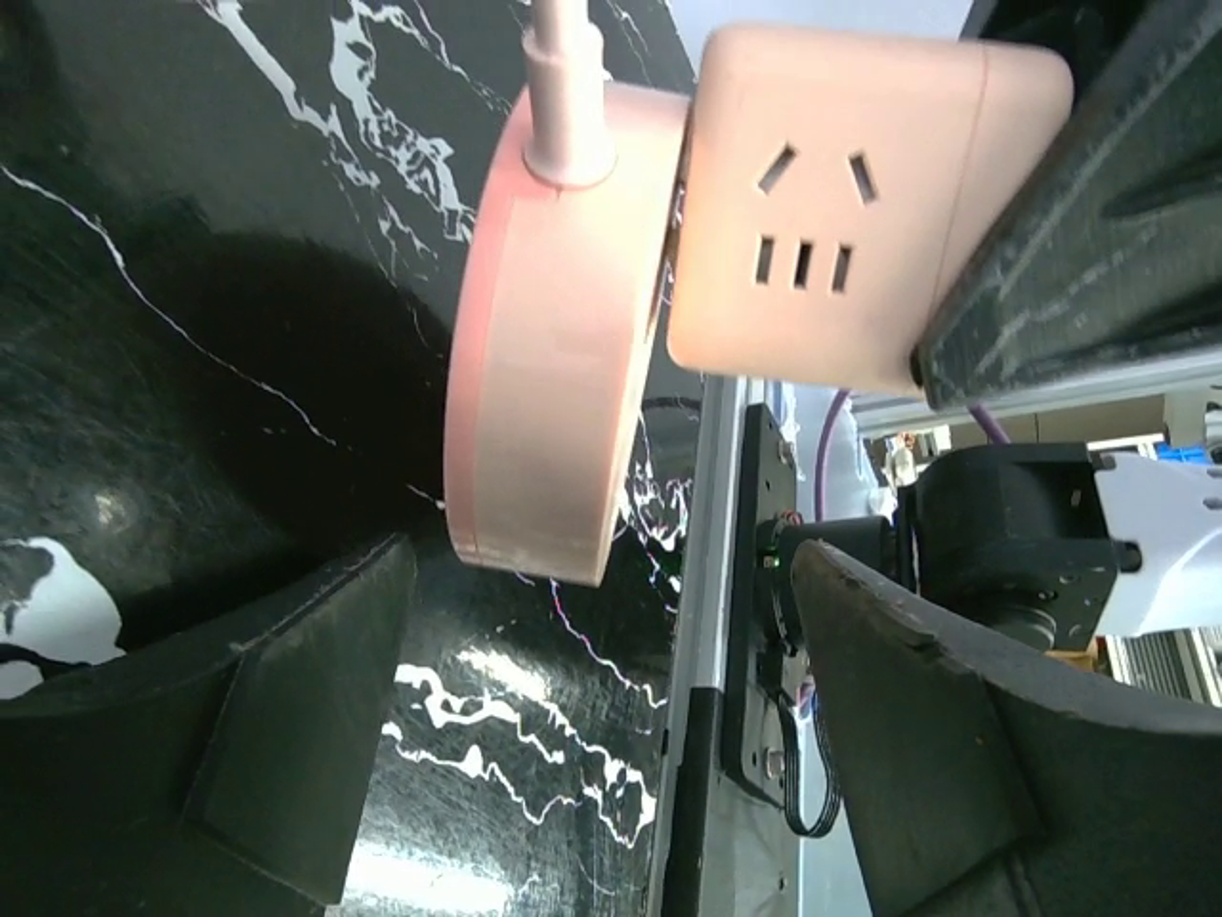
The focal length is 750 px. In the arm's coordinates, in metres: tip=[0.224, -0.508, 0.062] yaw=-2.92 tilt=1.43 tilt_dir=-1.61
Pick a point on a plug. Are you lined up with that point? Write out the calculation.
Plug: at (860, 161)
Going straight down, the gripper lands at: (419, 588)
Offset right in the picture ~ -0.032 m (as if seen from straight overhead; perspective puts the point's pixel right of the landing spot)
Offset up in the picture ~ 0.047 m
Picture right, in the arm's axes = (cos(yaw), sin(yaw)) = (cos(-2.92), sin(-2.92)) = (-0.976, -0.220)
Picture up, in the arm's axes = (-sin(yaw), cos(yaw)) = (0.220, -0.976)
Move = offset right * picture right + offset up * picture up = -0.032 * (-0.976, -0.220) + 0.047 * (0.220, -0.976) = (0.042, -0.039) m
Target = tip + move = (0.224, -0.508) + (0.042, -0.039) = (0.266, -0.547) m
Length of the move = sqrt(0.042**2 + (-0.039)**2) = 0.057 m
Lined up (within 0.02 m)? 0.057 >= 0.02, so no
